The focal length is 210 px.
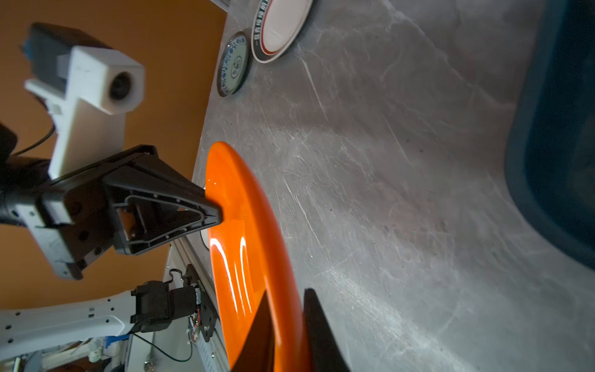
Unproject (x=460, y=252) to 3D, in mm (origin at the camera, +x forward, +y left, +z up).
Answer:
(179, -146, -59)

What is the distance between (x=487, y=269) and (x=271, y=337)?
0.19m

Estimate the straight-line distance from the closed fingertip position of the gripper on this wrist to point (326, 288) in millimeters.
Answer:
199

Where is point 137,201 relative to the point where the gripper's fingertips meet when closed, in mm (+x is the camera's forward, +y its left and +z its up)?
(61, 113, 35)

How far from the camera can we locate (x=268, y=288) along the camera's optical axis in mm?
68

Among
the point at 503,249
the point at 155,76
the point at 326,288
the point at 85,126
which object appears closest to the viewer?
the point at 85,126

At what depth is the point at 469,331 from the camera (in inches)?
6.66

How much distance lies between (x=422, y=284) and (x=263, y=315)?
0.611 ft

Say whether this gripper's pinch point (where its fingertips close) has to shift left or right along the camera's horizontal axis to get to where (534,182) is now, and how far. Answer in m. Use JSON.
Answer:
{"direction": "right", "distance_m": 0.128}

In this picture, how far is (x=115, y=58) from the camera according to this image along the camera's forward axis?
0.13 meters

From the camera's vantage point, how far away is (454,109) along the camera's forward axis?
194 mm

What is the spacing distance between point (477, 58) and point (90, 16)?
2.492 ft

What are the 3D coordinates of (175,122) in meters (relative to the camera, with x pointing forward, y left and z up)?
(0.652, 0.359, 0.168)

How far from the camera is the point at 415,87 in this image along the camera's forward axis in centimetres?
22.1

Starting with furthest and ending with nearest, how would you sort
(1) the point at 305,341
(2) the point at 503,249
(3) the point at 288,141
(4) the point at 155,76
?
(4) the point at 155,76
(3) the point at 288,141
(2) the point at 503,249
(1) the point at 305,341

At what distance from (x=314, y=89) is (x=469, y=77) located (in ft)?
0.64

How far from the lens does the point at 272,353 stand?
64 mm

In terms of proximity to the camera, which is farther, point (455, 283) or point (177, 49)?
point (177, 49)

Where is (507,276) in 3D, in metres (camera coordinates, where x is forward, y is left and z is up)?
(0.158, -0.164, -0.069)

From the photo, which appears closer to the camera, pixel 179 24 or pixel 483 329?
pixel 483 329

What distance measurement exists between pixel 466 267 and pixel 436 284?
28mm

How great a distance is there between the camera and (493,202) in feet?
0.55

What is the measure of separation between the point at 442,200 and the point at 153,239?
0.25 metres

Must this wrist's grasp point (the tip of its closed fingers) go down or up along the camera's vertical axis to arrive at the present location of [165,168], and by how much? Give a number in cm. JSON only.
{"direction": "up", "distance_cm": 5.9}

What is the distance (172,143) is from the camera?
0.66m

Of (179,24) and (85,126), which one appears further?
(179,24)

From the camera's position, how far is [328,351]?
0.06 meters
